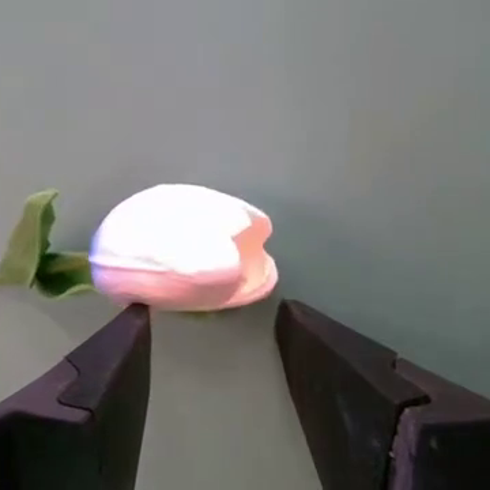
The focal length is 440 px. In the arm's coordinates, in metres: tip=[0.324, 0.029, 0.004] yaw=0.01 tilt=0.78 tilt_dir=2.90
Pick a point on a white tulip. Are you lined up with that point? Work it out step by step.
White tulip: pixel (183, 248)
Going straight down, the gripper lands at: (255, 308)
Error right in the picture ≈ -0.002 m
Error up in the picture ≈ 0.019 m
Picture right, in the arm's axes = (cos(yaw), sin(yaw)) = (cos(0.01), sin(0.01)) = (1.000, 0.010)
Picture up, in the arm's axes = (-sin(yaw), cos(yaw)) = (-0.010, 1.000)
Move = error right × picture right + error up × picture up = -0.002 × (1.000, 0.010) + 0.019 × (-0.010, 1.000) = (-0.002, 0.019) m
Target = tip + move = (0.324, 0.029) + (-0.002, 0.019) = (0.322, 0.048) m
Length of the move = √((-0.002)² + 0.019²) = 0.019 m
Lined up (within 0.02 m)? 0.019 < 0.02, so yes
